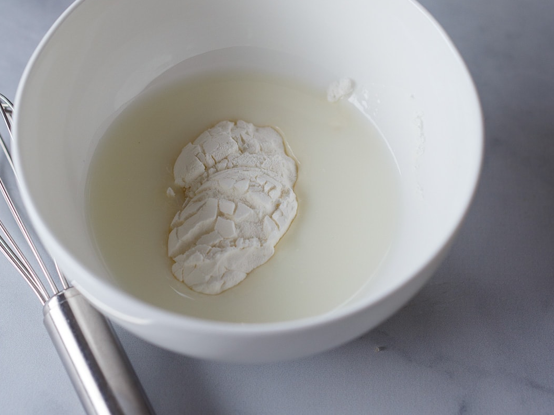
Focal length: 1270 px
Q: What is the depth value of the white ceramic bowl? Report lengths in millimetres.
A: Looks like 387 mm.
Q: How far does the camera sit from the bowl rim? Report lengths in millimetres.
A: Maybe 296 mm.
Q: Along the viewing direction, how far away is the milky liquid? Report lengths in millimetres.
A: The depth is 366 mm.
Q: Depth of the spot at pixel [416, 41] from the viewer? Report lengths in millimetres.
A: It's 357 mm away.
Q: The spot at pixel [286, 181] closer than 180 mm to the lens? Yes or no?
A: No
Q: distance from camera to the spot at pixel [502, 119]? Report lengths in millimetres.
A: Maybe 395 mm.
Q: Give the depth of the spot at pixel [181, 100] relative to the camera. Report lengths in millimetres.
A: Estimated at 384 mm.
